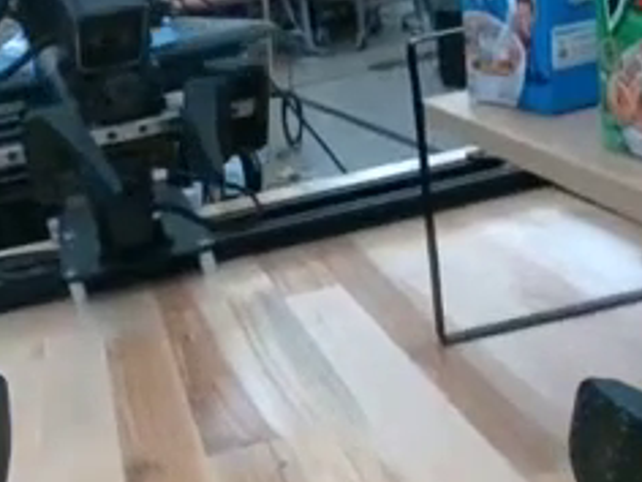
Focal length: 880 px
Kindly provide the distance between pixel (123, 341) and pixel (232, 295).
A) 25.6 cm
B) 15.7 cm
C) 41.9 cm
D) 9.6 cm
D
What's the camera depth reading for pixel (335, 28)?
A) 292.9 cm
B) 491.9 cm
B
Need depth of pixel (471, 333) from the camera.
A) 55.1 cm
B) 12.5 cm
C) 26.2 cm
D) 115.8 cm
A
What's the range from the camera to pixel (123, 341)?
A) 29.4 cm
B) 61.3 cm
B
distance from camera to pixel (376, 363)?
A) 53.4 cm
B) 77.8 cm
A
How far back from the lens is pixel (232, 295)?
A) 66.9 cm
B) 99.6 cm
A
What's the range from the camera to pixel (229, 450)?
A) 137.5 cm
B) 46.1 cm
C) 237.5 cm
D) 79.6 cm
B
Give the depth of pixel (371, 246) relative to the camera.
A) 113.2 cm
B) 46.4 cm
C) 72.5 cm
C
